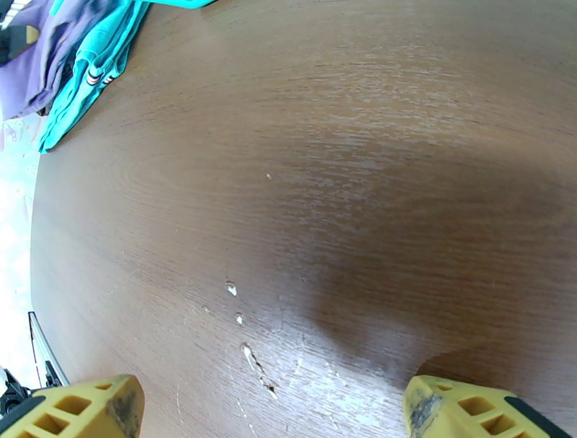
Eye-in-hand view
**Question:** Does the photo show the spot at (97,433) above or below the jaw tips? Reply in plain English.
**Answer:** In the photo, the spot at (97,433) is below the jaw tips.

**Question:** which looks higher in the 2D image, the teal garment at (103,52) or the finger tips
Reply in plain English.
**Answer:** The teal garment at (103,52) is higher in the 2D image.

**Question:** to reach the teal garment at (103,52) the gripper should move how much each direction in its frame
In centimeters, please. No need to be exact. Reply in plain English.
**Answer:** Getting the fingertips onto the teal garment requires moving 17 cm left, 15 cm up and 20 cm forward.

